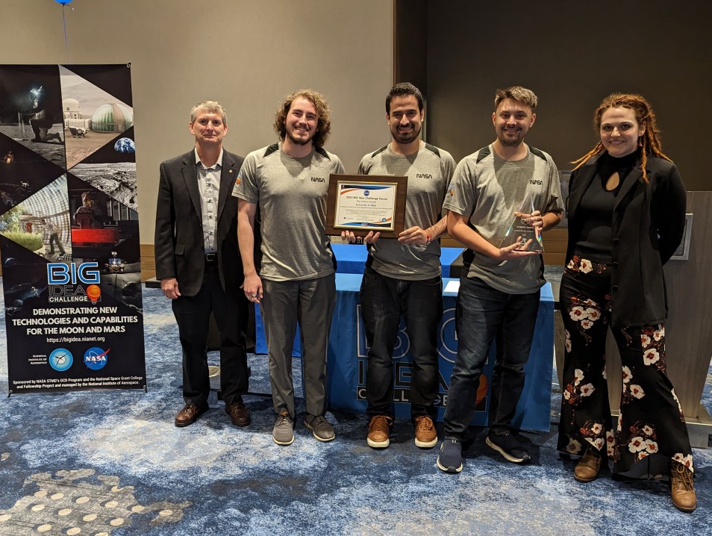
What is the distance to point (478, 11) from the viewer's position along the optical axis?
7509 mm

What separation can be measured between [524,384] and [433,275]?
28.1 inches

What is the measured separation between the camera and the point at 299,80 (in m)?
6.01

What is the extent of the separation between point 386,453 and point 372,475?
0.23 meters

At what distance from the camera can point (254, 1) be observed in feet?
19.5

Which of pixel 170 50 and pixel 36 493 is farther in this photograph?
pixel 170 50

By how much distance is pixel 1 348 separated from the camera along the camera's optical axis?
4.39m

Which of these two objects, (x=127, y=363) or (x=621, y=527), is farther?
(x=127, y=363)

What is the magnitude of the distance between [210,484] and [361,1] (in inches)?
187

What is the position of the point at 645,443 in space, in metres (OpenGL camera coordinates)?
(1.18, -0.72, -2.45)

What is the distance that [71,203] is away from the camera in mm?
3323

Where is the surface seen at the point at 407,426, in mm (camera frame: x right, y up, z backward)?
(268, -820, -3081)

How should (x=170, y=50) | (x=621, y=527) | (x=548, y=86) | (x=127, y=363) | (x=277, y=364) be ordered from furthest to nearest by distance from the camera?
(x=548, y=86) > (x=170, y=50) > (x=127, y=363) > (x=277, y=364) > (x=621, y=527)

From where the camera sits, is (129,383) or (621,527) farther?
(129,383)

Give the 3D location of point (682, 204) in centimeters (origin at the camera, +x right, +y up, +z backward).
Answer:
(124, 24, -228)

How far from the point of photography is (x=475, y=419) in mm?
3055

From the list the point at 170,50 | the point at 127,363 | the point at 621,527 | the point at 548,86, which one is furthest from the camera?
the point at 548,86

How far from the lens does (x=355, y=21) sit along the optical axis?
5.74 metres

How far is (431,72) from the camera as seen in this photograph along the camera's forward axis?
25.6ft

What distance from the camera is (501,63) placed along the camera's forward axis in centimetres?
754

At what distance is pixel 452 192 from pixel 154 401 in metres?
2.09

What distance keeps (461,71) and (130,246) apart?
5575mm

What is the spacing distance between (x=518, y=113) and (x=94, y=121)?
2251 millimetres
